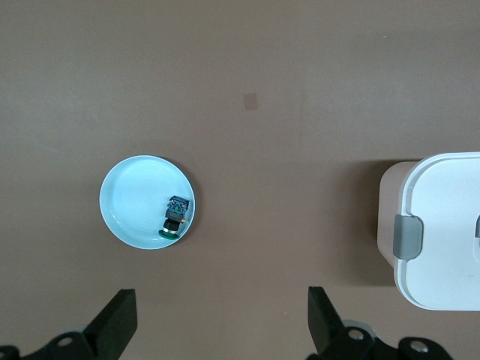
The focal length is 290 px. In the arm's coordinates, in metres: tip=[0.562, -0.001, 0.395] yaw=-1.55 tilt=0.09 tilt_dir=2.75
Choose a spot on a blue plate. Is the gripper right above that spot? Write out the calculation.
Blue plate: pixel (140, 184)
Going straight down, the gripper lands at: (244, 180)
Gap right in the picture ≈ -0.201 m
Gap up in the picture ≈ -0.003 m
Picture right, in the arm's axes = (cos(yaw), sin(yaw)) = (cos(-1.55), sin(-1.55)) = (0.021, -1.000)
Picture up, in the arm's axes = (-sin(yaw), cos(yaw)) = (1.000, 0.021)
Move = gap right × picture right + gap up × picture up = -0.201 × (0.021, -1.000) + (-0.003) × (1.000, 0.021) = (-0.007, 0.201) m
New position = tip + move = (0.562, -0.001) + (-0.007, 0.201) = (0.555, 0.200) m
Length of the move = √((-0.007)² + 0.201²) = 0.201 m
Lined up (within 0.02 m)? 0.201 ≥ 0.02, so no
